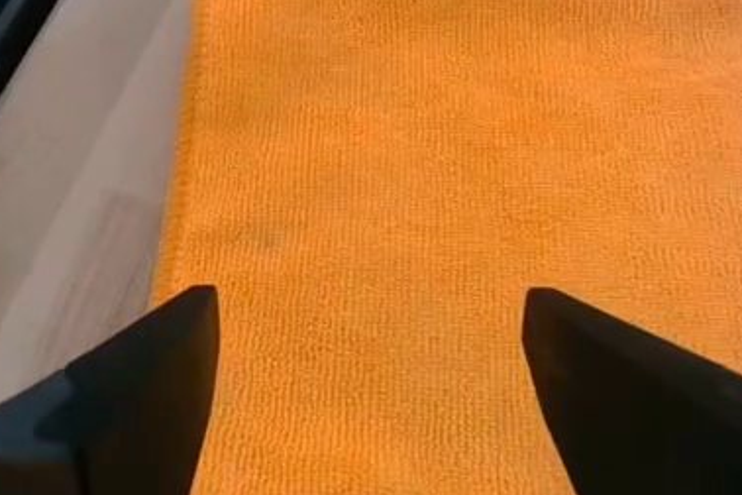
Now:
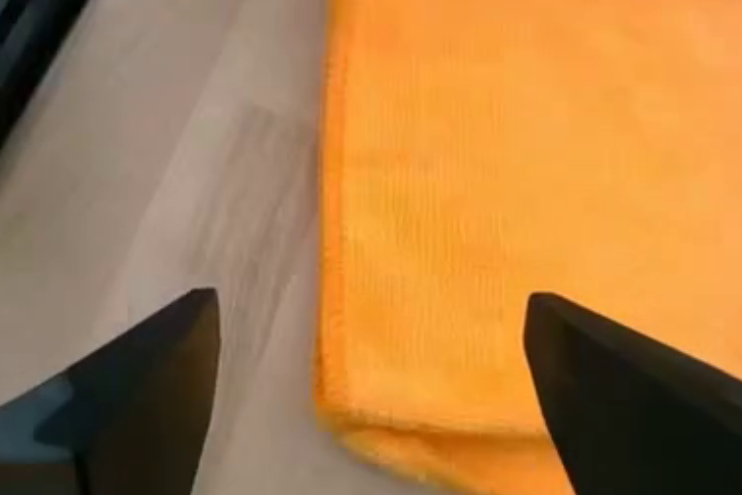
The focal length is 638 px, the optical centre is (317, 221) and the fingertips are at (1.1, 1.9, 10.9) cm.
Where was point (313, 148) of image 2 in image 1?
[159, 229]
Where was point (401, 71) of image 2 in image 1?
[247, 147]
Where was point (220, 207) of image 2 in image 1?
[79, 287]
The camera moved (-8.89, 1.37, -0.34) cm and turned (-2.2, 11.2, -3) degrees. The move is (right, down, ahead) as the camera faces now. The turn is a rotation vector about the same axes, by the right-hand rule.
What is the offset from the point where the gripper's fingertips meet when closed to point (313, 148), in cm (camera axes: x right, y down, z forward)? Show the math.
Same point in image 1: (159, 229)
Lens distortion: small
With the camera's turn undone = (159, 229) rotated by (2.2, -11.2, 3) degrees = (18, 192)
Parallax in x = 18 - 313 = -295 px
Pixels from centre = 18 - 317 = -299 px
Depth = (focal length · move right - pixels from centre · move ahead) / parallax = (638 · (-8.89) - (-299) · (-0.34)) / (-295) = (-5671.82 - 101.66) / (-295) = -5773.48 / (-295) = 19.6 cm
Right of the camera = (x - centre x) · depth / focal length = (313 - 317) · 19.6 / 638 = -0.1 cm
Down from the camera = (y - centre y) · depth / focal length = (148 - 221) · 19.6 / 638 = -2.2 cm
Offset = (right, down, depth) - fingertips = (-0.1, -2.2, 19.6) - (1.1, 1.9, 10.9) = (-1.2, -4.1, 8.7) cm
Between the fingers? no
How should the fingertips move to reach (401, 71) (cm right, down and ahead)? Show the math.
Same point in image 1: (247, 147)
Lens distortion: small
With the camera's turn undone = (247, 147) rotated by (2.2, -11.2, 3) degrees = (121, 111)
Parallax in x = 121 - 401 = -280 px
Pixels from centre = 121 - 317 = -196 px
Depth = (focal length · move right - pixels from centre · move ahead) / parallax = (638 · (-8.89) - (-196) · (-0.34)) / (-280) = (-5671.82 - 66.64) / (-280) = -5738.46 / (-280) = 20.5 cm
Right of the camera = (x - centre x) · depth / focal length = (401 - 317) · 20.5 / 638 = 2.7 cm
Down from the camera = (y - centre y) · depth / focal length = (71 - 221) · 20.5 / 638 = -4.8 cm
Offset = (right, down, depth) - fingertips = (2.7, -4.8, 20.5) - (1.1, 1.9, 10.9) = (1.6, -6.7, 9.6) cm
Between the fingers? no
